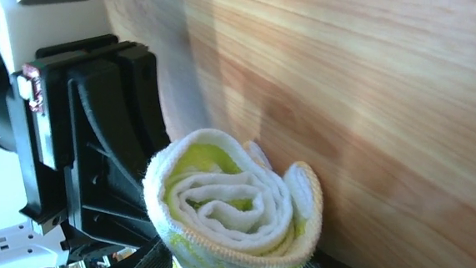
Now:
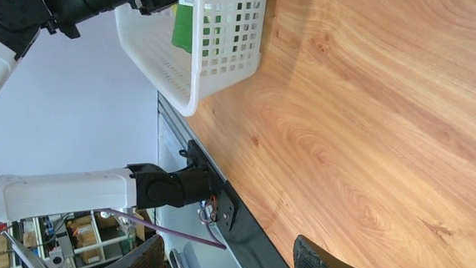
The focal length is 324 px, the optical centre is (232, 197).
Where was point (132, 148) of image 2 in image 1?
hidden
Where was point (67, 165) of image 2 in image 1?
hidden
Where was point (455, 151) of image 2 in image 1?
[309, 142]
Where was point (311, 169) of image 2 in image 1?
hidden
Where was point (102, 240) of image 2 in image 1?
hidden
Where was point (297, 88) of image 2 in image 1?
hidden
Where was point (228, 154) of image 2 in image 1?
hidden
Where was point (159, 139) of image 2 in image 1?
hidden
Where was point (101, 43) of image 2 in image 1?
hidden
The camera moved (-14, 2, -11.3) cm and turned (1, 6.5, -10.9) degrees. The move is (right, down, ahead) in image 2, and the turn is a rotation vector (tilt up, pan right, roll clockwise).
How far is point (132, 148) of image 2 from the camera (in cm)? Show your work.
Match in image 1: hidden, so can't triangulate
Estimated depth ≈ 86.1 cm
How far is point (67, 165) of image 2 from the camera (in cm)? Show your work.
Match in image 1: hidden, so can't triangulate
Estimated depth ≈ 80.4 cm
